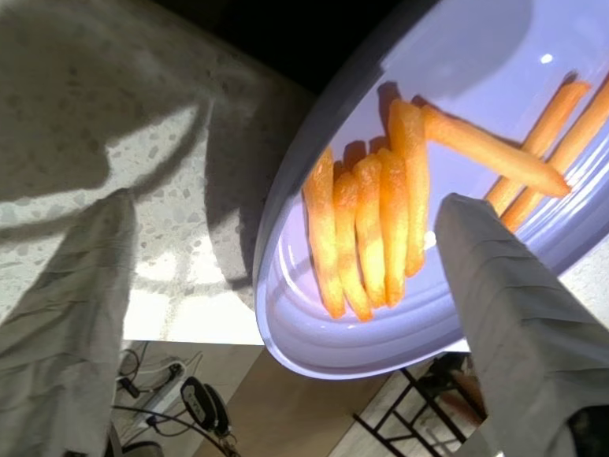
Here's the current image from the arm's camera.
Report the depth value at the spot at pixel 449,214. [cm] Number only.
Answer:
13.9
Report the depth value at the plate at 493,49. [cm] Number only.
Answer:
17.5
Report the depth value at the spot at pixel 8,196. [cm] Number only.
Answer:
11.7
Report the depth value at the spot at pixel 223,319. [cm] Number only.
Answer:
19.0
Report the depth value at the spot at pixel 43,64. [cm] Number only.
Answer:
10.5
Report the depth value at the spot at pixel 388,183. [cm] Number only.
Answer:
16.9
